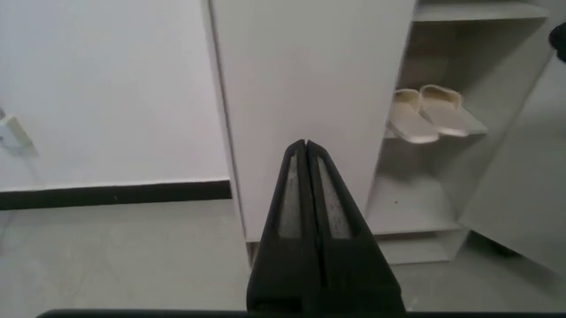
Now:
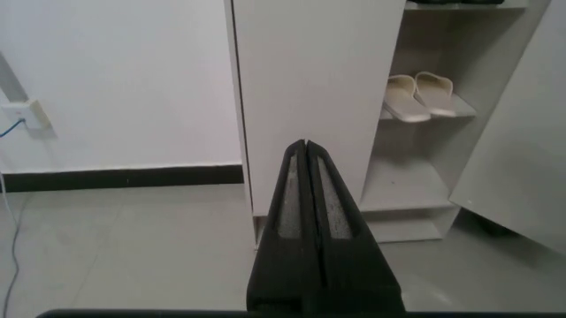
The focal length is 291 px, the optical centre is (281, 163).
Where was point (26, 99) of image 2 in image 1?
[2, 116]
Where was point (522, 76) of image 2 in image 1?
[543, 94]
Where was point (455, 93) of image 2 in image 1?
[463, 107]
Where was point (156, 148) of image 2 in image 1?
[145, 165]
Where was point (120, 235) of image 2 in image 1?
[106, 258]
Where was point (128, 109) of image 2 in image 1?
[113, 125]
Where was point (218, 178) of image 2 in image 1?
[211, 195]
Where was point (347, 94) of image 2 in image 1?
[346, 115]
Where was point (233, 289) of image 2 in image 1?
hidden
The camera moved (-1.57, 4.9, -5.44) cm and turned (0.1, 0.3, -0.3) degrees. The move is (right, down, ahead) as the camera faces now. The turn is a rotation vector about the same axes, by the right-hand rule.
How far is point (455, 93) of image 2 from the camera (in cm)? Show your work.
Same point in image 1: (463, 107)
Lens distortion: small
With the camera's turn undone = (463, 107) rotated by (-0.1, -0.3, 0.3) degrees = (461, 109)
Disparity in y = 109 − 93 = 16 px
Pixels from centre = 109 − 163 = -54 px
Depth = (focal length × move down − pixels from centre × move ahead) ÷ disparity = (291 × 4.9 − (-54) × (-5.44)) ÷ 16 = (1425.9 − 293.76) ÷ 16 = 1132.14 ÷ 16 = 70.8 cm
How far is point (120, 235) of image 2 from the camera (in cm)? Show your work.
Same point in image 1: (106, 258)
Lens distortion: small
With the camera's turn undone = (106, 258) rotated by (-0.1, -0.3, 0.3) degrees = (103, 258)
Disparity in y = 258 − 235 = 23 px
Pixels from centre = 258 − 163 = 95 px
Depth = (focal length × move down − pixels from centre × move ahead) ÷ disparity = (291 × 4.9 − 95 × (-5.44)) ÷ 23 = (1425.9 − (-516.8)) ÷ 23 = 1942.7 ÷ 23 = 84.5 cm
